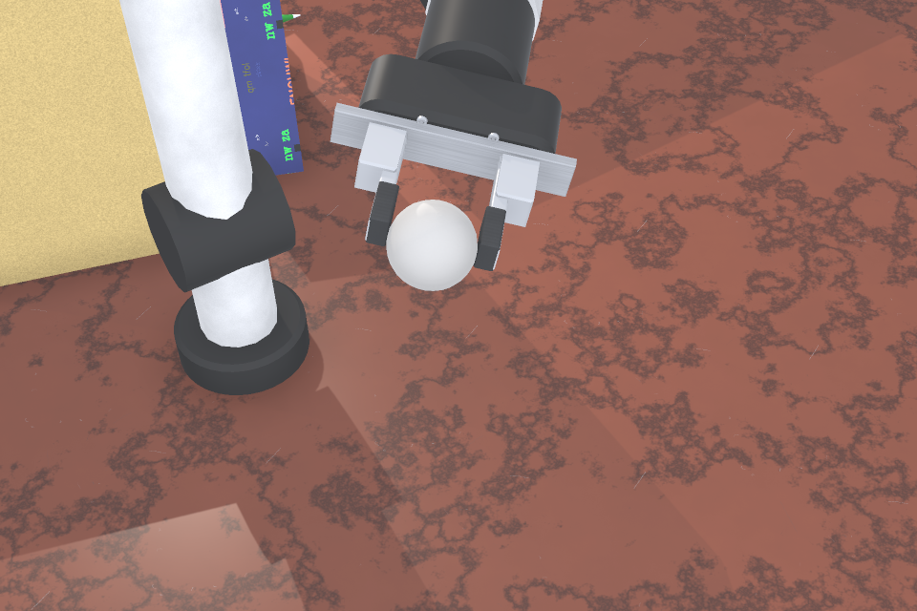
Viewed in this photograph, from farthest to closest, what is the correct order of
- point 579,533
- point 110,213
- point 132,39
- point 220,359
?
1. point 110,213
2. point 220,359
3. point 579,533
4. point 132,39

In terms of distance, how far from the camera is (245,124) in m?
1.147

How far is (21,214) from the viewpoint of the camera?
1060 millimetres

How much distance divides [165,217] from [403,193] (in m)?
0.311

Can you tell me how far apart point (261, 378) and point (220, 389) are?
0.111ft

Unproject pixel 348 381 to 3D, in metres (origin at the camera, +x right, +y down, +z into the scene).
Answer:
(-0.084, 0.058, 1.026)

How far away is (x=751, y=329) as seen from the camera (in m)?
1.053

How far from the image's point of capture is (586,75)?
128.4cm

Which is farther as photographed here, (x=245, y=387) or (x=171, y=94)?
(x=245, y=387)

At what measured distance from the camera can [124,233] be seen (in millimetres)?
1103

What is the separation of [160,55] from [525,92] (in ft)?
0.940

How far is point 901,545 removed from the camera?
2.998 ft

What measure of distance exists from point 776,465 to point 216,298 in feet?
1.381

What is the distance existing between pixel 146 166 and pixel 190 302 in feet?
0.382

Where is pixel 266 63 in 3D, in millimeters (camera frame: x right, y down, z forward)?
(-159, -200, 1106)

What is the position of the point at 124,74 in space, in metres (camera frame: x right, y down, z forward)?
(-0.248, -0.172, 0.997)

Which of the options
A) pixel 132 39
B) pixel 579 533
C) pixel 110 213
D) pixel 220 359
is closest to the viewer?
pixel 132 39

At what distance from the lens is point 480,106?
0.626m

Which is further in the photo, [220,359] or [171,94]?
[220,359]

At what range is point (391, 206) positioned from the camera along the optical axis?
0.583 metres

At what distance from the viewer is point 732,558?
35.81 inches

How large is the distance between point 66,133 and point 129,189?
7.5 cm
